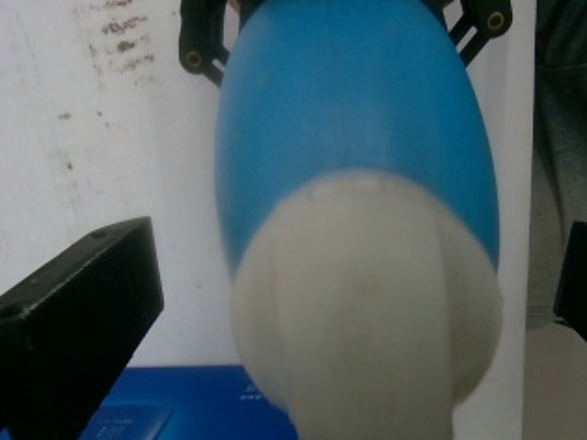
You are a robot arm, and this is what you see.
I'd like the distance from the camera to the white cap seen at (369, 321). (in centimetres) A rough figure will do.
Approximately 5 centimetres.
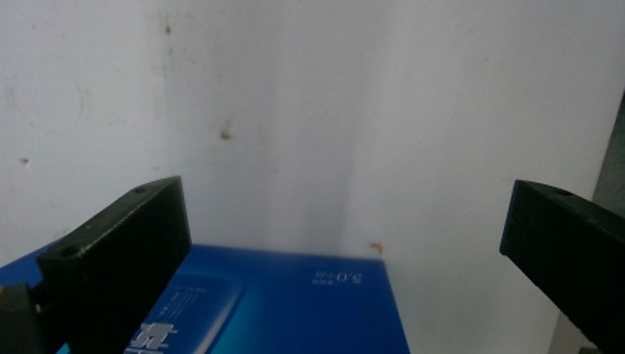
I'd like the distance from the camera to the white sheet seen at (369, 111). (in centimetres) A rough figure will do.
Approximately 21 centimetres.
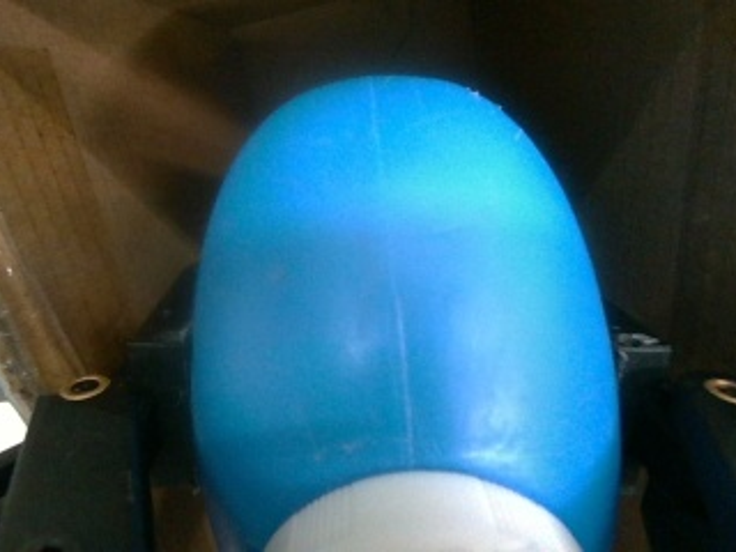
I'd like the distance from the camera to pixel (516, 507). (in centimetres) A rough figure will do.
Approximately 6 centimetres.
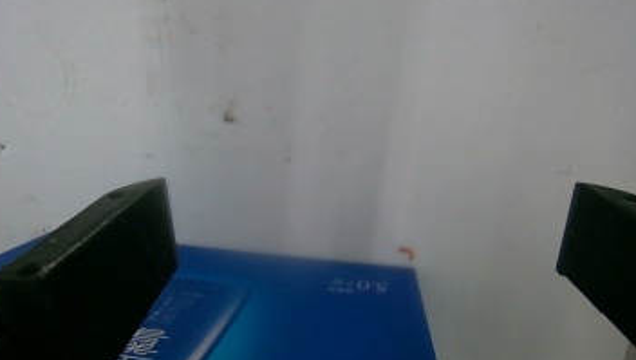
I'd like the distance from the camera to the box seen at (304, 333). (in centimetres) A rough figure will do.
Approximately 18 centimetres.
